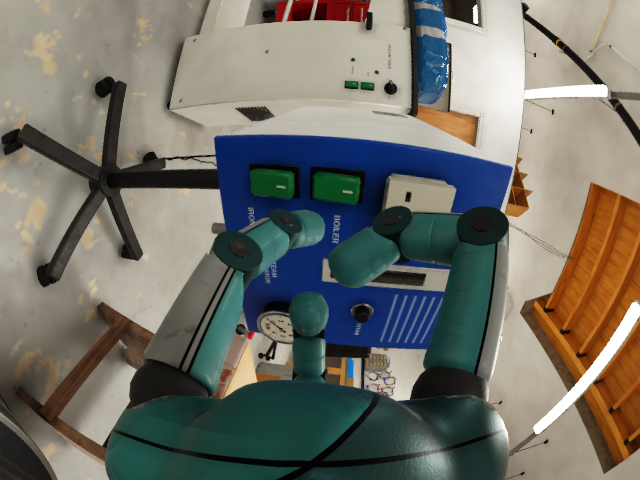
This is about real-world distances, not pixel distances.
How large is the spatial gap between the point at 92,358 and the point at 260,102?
34.79 inches

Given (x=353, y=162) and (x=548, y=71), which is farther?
(x=548, y=71)

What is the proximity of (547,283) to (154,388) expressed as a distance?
13.098ft

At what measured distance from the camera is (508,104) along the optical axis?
1939mm

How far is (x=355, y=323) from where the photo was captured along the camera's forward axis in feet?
0.921

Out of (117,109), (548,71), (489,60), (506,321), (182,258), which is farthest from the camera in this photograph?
(506,321)

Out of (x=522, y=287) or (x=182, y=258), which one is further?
(x=522, y=287)

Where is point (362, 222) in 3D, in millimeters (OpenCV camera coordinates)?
(35, -15, 212)

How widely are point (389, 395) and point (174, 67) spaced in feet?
17.591

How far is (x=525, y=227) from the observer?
3124 millimetres

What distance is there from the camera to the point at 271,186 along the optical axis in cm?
19.2

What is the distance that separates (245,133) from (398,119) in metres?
0.293

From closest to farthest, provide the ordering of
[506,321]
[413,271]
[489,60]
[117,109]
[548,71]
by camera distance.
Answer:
[413,271] → [117,109] → [489,60] → [548,71] → [506,321]

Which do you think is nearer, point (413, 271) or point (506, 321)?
point (413, 271)

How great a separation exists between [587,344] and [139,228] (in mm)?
3873

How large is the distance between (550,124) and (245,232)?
432.7 cm

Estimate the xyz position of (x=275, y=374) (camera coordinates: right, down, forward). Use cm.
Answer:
(-42.5, 128.5, 220.9)

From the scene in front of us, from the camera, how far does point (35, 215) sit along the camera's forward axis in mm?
335

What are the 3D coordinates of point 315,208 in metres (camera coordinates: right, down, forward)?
(-0.004, -0.026, 0.210)

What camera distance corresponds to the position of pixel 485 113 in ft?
6.631

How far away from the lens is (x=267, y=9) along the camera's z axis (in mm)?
1401

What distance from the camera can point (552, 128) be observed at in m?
2.326

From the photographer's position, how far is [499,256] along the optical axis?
6.1 cm
